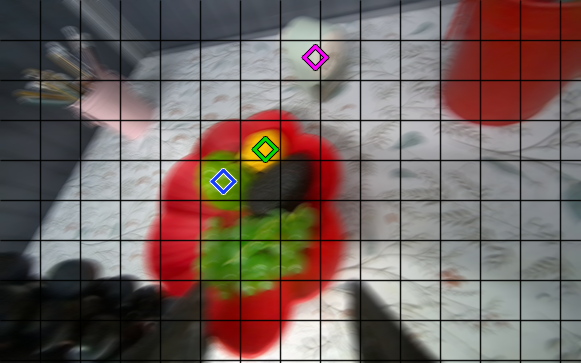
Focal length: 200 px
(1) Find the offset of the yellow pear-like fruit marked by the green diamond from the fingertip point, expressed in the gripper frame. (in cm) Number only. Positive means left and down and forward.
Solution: (+1, -1, +16)
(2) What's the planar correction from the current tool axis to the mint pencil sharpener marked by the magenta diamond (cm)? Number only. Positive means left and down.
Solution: (-4, -10)
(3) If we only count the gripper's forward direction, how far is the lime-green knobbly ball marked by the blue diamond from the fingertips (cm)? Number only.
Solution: 15
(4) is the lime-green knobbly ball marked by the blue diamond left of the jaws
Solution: yep
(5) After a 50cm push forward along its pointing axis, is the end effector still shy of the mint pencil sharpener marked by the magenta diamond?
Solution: nope
